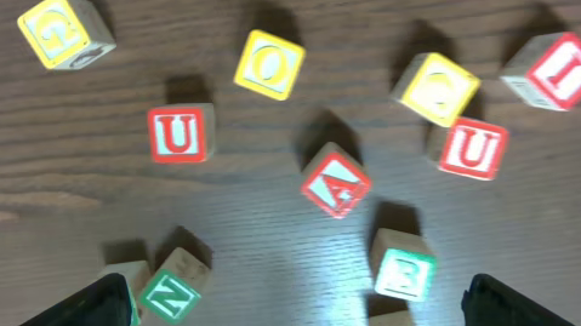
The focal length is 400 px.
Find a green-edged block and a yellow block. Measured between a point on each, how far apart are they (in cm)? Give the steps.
Green-edged block: pixel (171, 297), depth: about 23.9 cm
Yellow block: pixel (273, 56), depth: about 20.5 cm
Gap in the image plane: about 15.2 cm
Depth gap = 23.9 - 20.5 = 3.4 cm
Total distance = sqrt(gap in the image plane^2 + depth gap^2) = sqrt(15.2^2 + 3.4^2) = 15.6 cm
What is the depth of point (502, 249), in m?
0.26
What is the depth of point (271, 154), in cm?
24.9
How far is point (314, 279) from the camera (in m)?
0.27
